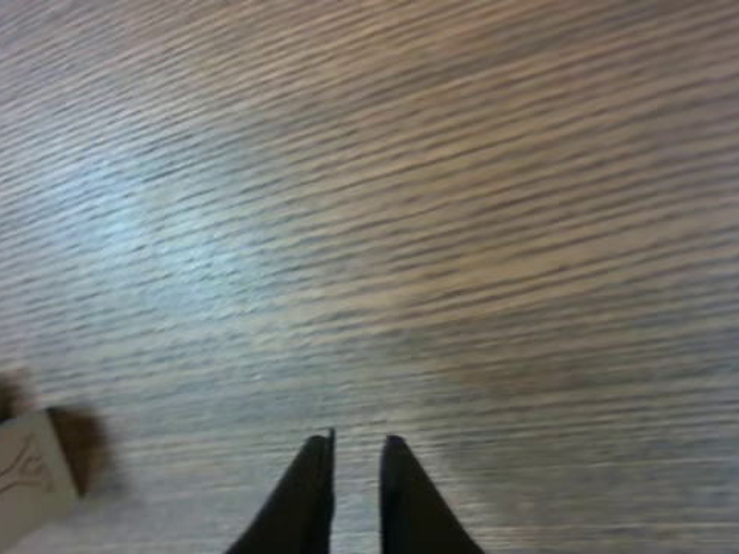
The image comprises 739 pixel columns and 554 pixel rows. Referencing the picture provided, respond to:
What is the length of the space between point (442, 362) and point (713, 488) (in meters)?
0.062

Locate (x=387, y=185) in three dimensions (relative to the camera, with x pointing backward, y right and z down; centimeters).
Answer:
(-11.6, 0.4, -2.1)

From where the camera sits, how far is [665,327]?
0.105 metres

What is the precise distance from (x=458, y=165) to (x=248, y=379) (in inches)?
2.95

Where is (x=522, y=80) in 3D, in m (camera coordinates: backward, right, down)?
(-0.107, 0.033, -0.042)

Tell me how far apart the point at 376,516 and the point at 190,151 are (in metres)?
0.104

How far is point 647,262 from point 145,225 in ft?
0.399

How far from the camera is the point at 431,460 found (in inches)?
4.73

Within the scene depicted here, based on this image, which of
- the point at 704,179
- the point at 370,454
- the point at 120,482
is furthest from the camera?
the point at 120,482

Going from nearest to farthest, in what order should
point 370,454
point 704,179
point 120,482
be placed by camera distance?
1. point 704,179
2. point 370,454
3. point 120,482

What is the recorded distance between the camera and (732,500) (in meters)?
0.105

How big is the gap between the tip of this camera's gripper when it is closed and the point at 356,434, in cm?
3.0

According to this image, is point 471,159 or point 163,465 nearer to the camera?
point 471,159

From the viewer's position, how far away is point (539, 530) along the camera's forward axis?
11.6 centimetres

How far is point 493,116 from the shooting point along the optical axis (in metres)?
0.109

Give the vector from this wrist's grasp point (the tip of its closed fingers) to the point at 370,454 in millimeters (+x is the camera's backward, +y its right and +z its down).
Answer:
(-29, 3, 9)

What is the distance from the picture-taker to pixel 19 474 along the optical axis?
0.133 metres

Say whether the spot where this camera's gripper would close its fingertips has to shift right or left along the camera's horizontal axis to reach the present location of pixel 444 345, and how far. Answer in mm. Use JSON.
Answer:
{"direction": "right", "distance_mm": 20}

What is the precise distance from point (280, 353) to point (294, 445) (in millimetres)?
24

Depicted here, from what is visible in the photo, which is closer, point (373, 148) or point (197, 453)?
point (373, 148)

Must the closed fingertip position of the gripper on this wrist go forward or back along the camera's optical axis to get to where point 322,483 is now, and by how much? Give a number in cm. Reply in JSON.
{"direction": "back", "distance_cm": 2.1}

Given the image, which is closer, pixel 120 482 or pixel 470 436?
pixel 470 436

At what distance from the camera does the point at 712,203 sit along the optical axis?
10.0cm

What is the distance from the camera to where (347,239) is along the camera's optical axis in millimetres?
119

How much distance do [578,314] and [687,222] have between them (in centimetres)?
2.8

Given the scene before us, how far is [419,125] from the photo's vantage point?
0.370 ft

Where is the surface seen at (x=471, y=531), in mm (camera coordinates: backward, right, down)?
(-120, 24, 61)
